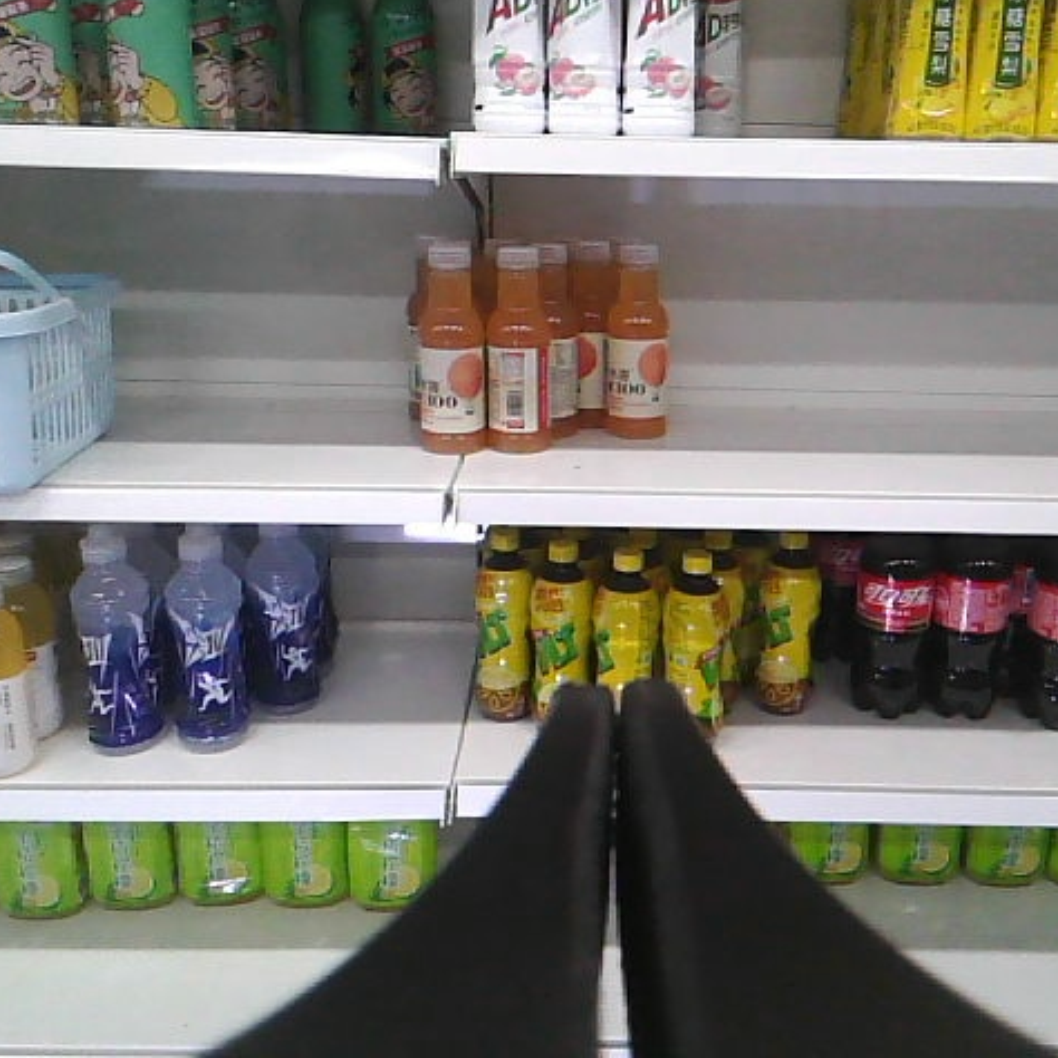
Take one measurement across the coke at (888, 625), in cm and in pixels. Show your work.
True span ≈ 7.1 cm
Endpoints: (859, 623), (928, 628)
Span in pixels = √((928 - 859)² + (628 - 623)²) = 69 px
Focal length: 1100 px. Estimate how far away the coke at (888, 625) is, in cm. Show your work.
Distance = focal length × true span / span in pixels = 1100 × 7.1 / 69 = 113.2 cm
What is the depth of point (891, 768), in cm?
109.8
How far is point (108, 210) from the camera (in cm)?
122.3
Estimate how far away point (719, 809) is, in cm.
9.0
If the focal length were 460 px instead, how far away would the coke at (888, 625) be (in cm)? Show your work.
Distance = focal length × true span / span in pixels = 460 × 7.1 / 69 = 47.3 cm
